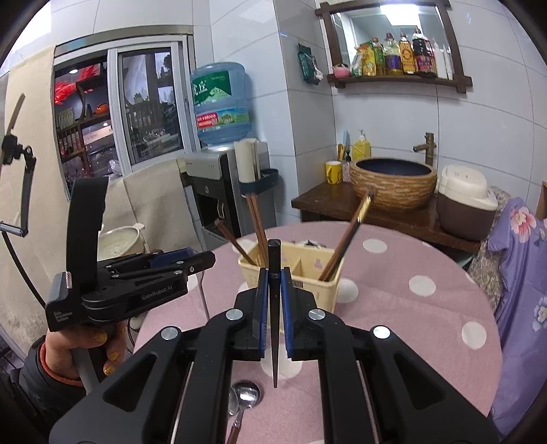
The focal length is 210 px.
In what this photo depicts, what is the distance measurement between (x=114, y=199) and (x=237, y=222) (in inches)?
24.06

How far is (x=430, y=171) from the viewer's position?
67.3cm

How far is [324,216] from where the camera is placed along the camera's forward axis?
2.844ft

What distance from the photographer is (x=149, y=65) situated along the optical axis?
766 mm

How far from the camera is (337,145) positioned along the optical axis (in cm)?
112.3

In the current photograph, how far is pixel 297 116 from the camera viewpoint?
2.741ft

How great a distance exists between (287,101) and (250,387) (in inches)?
36.44

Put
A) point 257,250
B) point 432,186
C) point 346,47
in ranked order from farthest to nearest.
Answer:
point 346,47
point 432,186
point 257,250

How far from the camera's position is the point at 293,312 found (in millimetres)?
79

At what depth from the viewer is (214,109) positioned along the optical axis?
0.77 m

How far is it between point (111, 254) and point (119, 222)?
25.1cm

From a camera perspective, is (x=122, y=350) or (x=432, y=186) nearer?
(x=122, y=350)

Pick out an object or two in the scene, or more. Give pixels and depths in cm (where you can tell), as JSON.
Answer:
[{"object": "pink dotted tablecloth", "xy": [410, 307], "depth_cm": 32.6}, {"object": "holder", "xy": [324, 290], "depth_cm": 24.1}, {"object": "dark chopstick", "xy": [274, 307]}]

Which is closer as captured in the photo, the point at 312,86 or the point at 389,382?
the point at 389,382

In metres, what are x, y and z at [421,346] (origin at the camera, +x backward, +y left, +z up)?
(-0.244, -0.251, -0.215)

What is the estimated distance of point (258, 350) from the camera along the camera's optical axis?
6.1 cm

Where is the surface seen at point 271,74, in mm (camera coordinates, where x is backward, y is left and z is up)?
(-758, 11, 638)

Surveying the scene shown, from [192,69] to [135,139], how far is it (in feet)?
1.61
